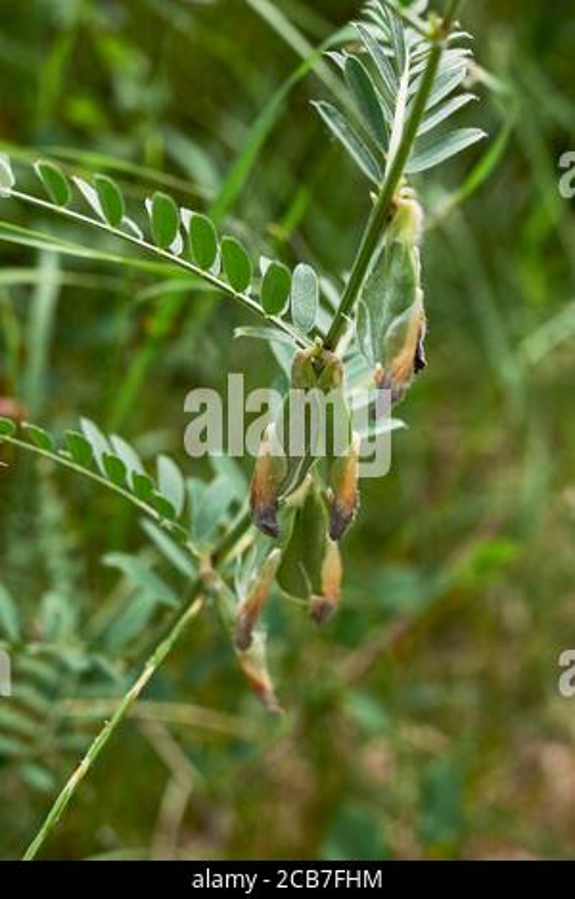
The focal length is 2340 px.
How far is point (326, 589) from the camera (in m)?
0.383
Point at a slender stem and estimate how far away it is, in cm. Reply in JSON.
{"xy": [135, 689], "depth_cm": 37.1}
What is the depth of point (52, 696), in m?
0.478
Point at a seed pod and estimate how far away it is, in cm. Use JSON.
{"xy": [395, 303], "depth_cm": 33.9}
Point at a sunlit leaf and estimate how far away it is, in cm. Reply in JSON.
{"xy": [441, 148], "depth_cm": 37.0}
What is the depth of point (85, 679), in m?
0.483
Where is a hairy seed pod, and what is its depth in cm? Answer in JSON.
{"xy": [313, 558], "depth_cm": 37.7}
